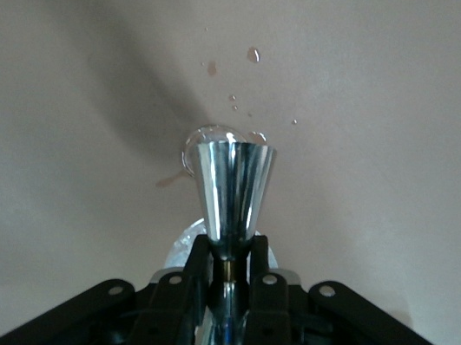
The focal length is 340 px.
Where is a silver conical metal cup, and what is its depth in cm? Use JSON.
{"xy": [230, 170], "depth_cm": 14.0}
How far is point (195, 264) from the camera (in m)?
0.133
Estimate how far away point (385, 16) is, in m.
0.275
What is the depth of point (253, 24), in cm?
26.8
